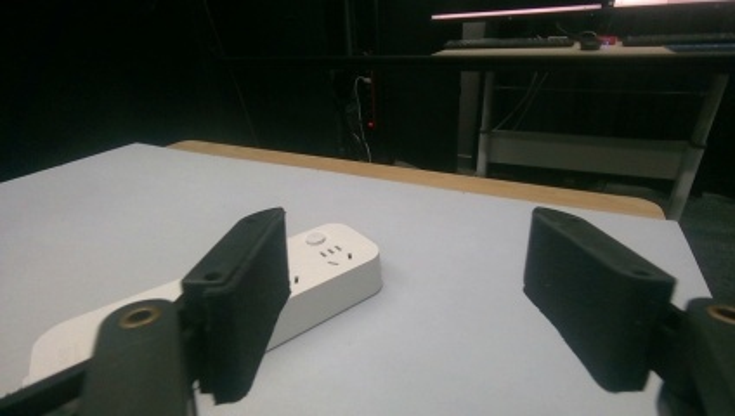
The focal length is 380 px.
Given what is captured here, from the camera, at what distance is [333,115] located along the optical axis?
177.1 centimetres

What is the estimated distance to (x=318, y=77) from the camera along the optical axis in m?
1.66

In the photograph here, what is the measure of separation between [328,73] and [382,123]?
0.68m

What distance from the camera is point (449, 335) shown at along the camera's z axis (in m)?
0.24

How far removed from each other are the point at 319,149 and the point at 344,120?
31.5 cm

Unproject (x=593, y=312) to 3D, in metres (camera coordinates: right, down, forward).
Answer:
(0.045, 0.021, 0.075)

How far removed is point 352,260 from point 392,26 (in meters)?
2.02

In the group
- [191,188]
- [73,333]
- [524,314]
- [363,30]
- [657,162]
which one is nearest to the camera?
[73,333]

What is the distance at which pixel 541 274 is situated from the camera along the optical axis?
0.307ft

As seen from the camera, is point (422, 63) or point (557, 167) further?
point (557, 167)

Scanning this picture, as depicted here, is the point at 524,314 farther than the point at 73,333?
Yes

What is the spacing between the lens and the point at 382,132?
2.31 metres

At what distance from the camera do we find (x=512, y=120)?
2.06 meters

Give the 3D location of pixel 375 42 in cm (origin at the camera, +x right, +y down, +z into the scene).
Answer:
(4.6, -92.3, 210.0)

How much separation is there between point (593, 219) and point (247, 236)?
38.9 cm

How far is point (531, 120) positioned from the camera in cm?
199.8

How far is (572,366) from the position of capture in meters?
0.22

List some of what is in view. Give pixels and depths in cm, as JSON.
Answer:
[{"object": "power strip", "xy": [325, 271], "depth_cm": 25.5}]
